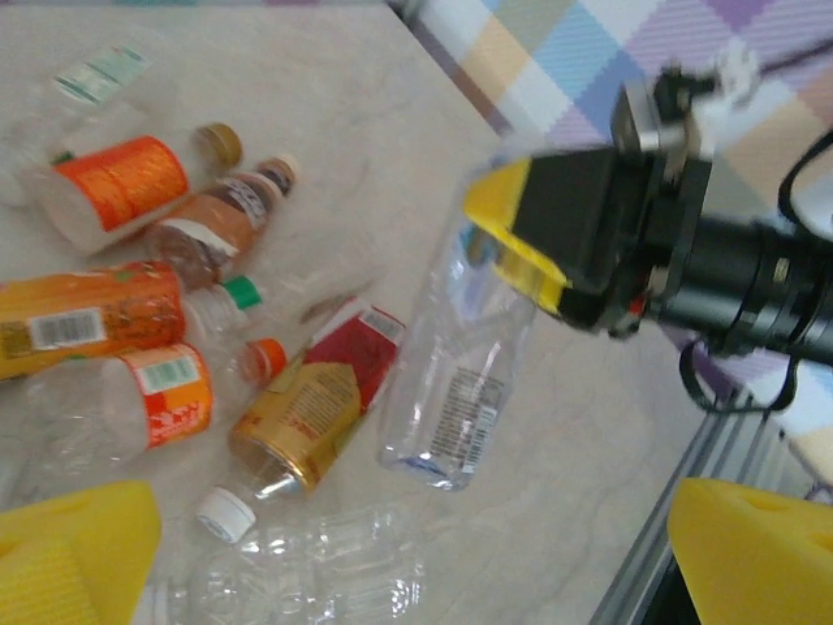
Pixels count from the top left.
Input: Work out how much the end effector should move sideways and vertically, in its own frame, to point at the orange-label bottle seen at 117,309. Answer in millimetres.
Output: left 170, down 55
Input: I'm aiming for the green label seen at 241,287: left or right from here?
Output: left
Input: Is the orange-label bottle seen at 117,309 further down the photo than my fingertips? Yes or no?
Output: no
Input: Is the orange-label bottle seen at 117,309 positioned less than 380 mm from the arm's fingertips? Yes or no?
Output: yes
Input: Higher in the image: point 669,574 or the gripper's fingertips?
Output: the gripper's fingertips
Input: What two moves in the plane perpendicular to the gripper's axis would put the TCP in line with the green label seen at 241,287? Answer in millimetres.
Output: left 116, down 66
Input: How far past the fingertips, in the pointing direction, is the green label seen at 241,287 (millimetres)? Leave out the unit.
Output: 258
